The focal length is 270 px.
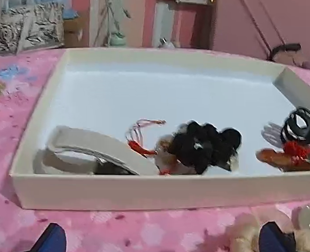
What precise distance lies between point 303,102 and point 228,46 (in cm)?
85.5

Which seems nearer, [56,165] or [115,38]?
[56,165]

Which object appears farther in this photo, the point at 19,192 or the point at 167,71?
the point at 167,71

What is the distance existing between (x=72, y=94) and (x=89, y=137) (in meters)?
0.141

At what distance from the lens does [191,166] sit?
19.7 centimetres

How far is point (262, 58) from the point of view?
117.6 centimetres

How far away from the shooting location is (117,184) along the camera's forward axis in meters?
0.159

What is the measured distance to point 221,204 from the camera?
0.596ft

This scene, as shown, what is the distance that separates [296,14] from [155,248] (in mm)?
1334

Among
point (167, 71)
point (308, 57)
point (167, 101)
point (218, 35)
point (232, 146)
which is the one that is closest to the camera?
point (232, 146)

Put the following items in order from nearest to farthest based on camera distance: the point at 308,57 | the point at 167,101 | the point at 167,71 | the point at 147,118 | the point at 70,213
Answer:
the point at 70,213 → the point at 147,118 → the point at 167,101 → the point at 167,71 → the point at 308,57

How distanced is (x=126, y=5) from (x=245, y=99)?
93.6cm

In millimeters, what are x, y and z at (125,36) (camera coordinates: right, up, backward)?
(-133, 398, -1164)

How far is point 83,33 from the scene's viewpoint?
1.123m

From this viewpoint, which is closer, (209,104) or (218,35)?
(209,104)

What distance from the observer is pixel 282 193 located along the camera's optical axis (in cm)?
18.4

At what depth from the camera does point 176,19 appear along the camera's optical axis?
116.9 cm

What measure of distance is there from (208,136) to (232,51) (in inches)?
40.44

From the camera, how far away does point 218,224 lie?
17.1cm

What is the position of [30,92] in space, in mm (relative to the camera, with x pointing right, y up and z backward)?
(-145, 42, -296)

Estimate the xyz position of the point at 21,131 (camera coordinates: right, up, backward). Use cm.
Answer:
(-12.5, -0.3, -23.4)

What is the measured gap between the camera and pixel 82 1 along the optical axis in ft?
3.469

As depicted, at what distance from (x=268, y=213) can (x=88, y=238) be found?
5.03 inches
